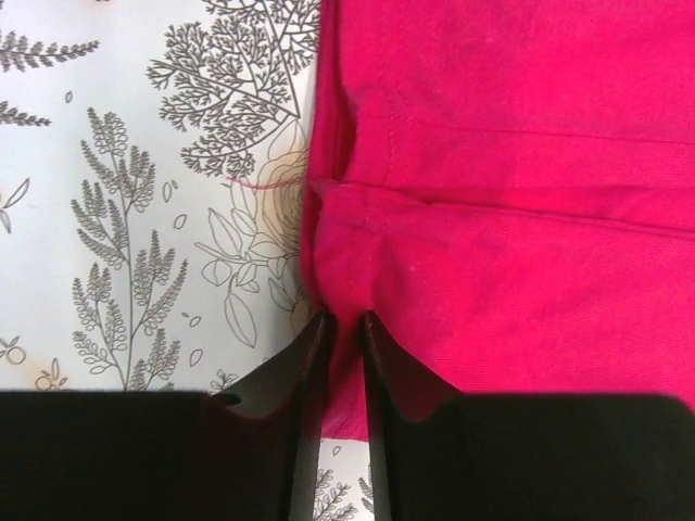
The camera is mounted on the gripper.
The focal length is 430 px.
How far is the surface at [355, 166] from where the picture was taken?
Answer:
~0.137 m
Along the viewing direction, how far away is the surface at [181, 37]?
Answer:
~0.131 m
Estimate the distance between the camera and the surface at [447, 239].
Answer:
~0.146 m
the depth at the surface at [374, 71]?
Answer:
~0.137 m
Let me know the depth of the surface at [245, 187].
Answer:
~0.142 m
